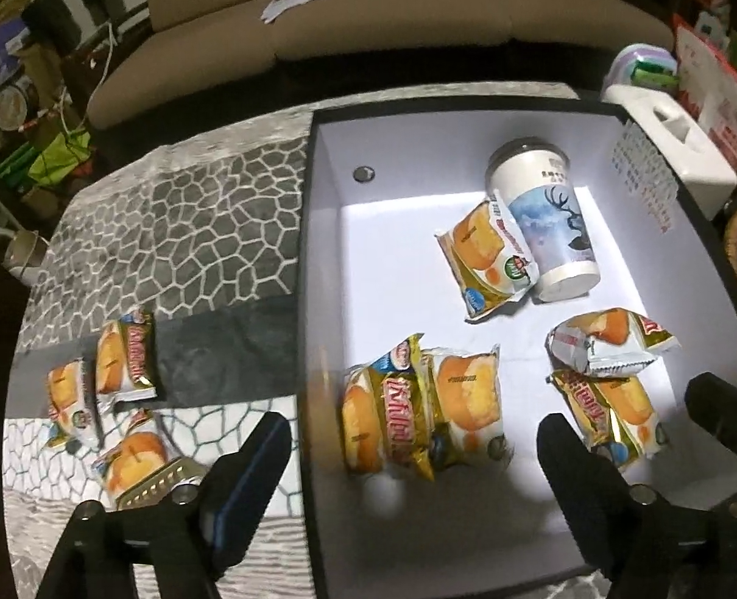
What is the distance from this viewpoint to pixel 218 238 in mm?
382

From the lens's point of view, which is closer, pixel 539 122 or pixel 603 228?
pixel 539 122

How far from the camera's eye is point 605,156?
0.30 metres

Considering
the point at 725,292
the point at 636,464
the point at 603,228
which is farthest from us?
the point at 603,228

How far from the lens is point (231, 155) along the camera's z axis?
1.491 feet

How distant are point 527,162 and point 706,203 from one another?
0.23 meters

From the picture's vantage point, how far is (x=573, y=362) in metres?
0.22

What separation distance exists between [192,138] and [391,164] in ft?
1.19

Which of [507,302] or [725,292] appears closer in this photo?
[725,292]

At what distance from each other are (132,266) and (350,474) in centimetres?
34.9

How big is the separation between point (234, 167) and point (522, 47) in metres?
0.85

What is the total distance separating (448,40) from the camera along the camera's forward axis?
0.78 m

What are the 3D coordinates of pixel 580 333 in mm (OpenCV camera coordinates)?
(136, 21, 215)

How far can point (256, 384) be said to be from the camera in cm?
29.6

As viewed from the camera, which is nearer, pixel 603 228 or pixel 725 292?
pixel 725 292

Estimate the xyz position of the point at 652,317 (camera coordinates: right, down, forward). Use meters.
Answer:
(0.252, 0.014, 0.267)

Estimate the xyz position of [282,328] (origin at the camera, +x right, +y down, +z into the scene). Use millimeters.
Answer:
(-74, 24, 318)

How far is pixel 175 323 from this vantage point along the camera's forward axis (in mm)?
337

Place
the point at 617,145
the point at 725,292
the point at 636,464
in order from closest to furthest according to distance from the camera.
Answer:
1. the point at 725,292
2. the point at 636,464
3. the point at 617,145

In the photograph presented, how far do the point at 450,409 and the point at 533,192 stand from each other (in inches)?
7.15

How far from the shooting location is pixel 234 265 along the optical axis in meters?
0.36

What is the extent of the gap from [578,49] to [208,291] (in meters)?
1.12

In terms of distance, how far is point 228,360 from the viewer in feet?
1.02
